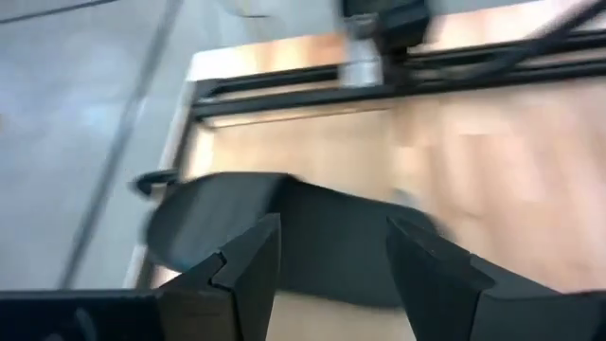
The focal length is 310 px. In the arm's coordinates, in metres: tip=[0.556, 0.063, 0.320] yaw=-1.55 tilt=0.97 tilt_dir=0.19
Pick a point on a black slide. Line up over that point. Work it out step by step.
Black slide: pixel (335, 226)
Spot straight below the gripper: (368, 308)
Offset right in the image ~ -0.020 m
Offset up in the image ~ 0.065 m
Image right, in the arm's axes = (cos(yaw), sin(yaw)) = (cos(-1.55), sin(-1.55)) = (0.021, -1.000)
Image up, in the arm's axes = (-sin(yaw), cos(yaw)) = (1.000, 0.021)
Move = offset right * image right + offset up * image up = -0.020 * (0.021, -1.000) + 0.065 * (1.000, 0.021) = (0.065, 0.021) m
New position = tip + move = (0.556, 0.063) + (0.065, 0.021) = (0.621, 0.084) m
Distance to move = sqrt(0.065**2 + 0.021**2) = 0.068 m
Already lined up (within 0.02 m)? 0.068 >= 0.02, so no
